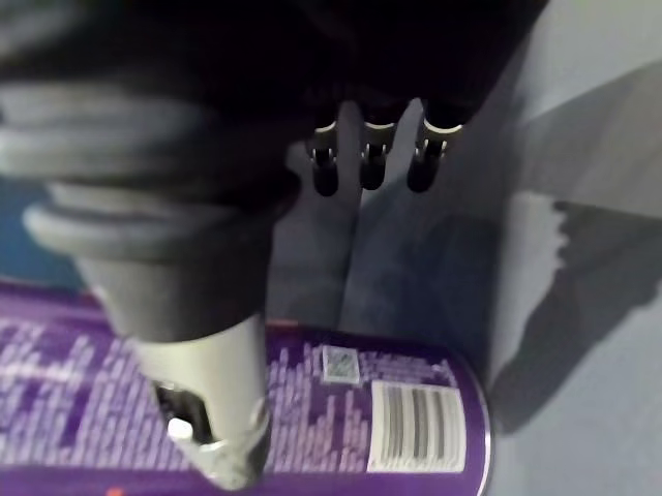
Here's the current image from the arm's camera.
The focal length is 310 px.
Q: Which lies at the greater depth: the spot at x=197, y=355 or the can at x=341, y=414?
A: Of the spot at x=197, y=355 and the can at x=341, y=414, the one sitting further away is the can at x=341, y=414.
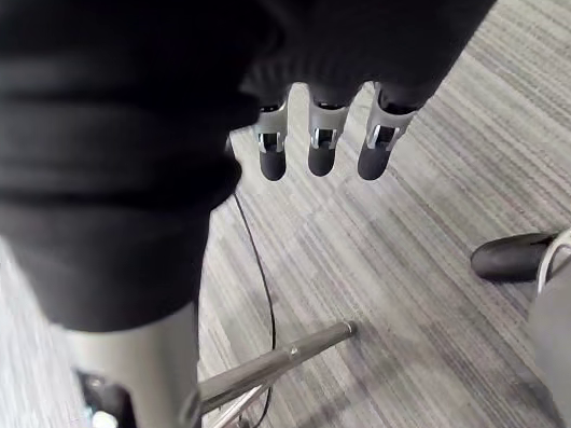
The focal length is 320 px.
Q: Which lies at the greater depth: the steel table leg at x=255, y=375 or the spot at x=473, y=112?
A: Of the steel table leg at x=255, y=375 and the spot at x=473, y=112, the one sitting further away is the spot at x=473, y=112.
